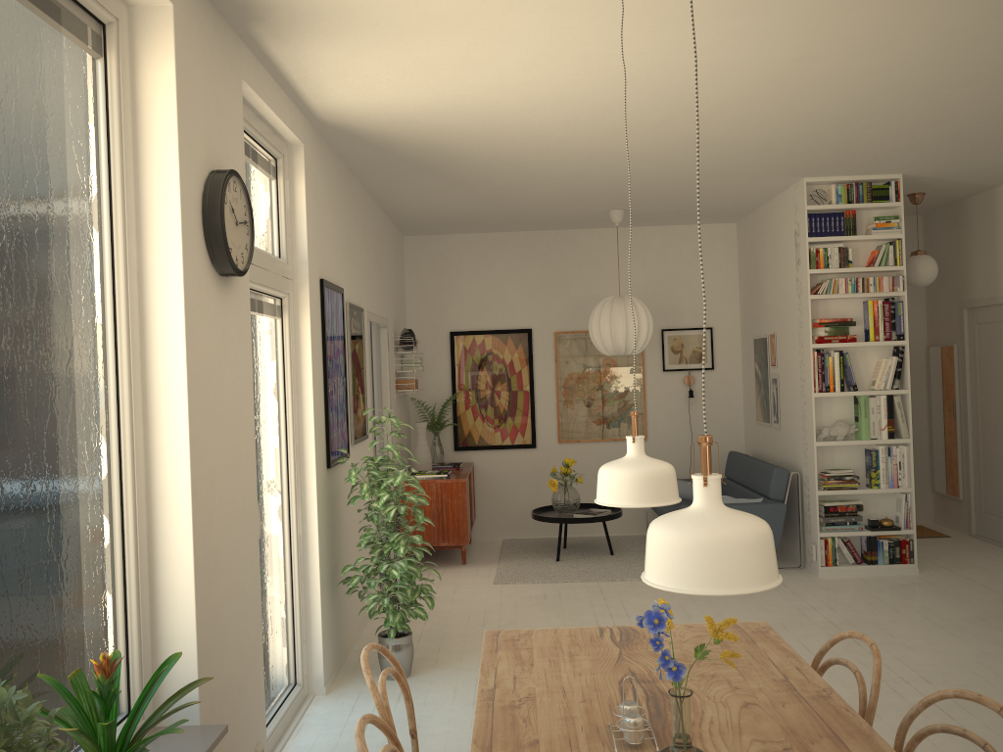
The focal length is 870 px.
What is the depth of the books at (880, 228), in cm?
640.9
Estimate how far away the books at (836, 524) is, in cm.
641.8
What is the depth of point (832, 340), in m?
6.377
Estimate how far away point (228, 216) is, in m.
2.994
